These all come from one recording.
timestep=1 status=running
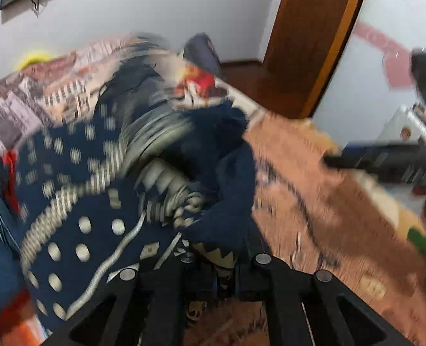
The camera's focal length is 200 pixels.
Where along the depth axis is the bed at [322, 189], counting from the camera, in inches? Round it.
10 inches.

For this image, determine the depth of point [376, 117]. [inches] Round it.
29 inches.

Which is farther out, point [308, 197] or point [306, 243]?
Point [308, 197].

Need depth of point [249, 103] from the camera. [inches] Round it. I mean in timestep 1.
16 inches.

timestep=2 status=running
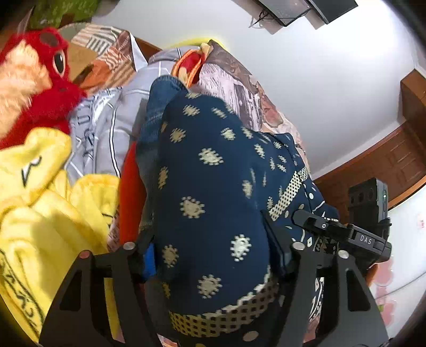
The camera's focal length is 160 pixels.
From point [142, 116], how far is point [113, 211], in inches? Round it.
6 inches.

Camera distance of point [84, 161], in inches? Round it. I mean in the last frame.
7 inches.

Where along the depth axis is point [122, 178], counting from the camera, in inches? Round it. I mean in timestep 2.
8 inches.

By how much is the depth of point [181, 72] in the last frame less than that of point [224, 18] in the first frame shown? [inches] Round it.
39 inches.

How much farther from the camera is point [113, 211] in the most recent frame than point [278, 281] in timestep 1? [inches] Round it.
4 inches.

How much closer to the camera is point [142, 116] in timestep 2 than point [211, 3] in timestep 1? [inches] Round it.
34 inches.

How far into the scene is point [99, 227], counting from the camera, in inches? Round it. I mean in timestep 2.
6 inches.

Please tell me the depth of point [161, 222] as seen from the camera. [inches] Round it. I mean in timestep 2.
3 inches.

